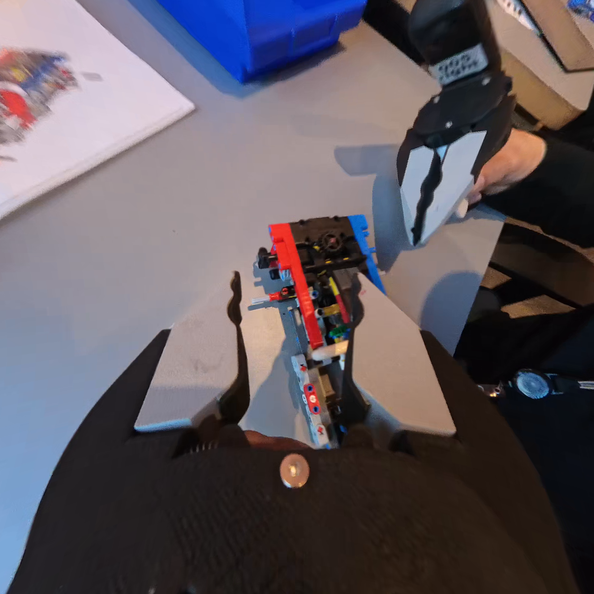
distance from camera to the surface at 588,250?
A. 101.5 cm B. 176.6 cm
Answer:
A.
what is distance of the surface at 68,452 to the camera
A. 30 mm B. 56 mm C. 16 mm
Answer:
B.
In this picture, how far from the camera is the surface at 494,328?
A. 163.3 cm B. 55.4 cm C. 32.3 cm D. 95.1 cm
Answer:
C.
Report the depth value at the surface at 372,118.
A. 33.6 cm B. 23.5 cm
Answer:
A.
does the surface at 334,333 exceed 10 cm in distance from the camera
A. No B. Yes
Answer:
B.
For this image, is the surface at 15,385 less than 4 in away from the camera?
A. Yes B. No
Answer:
B.
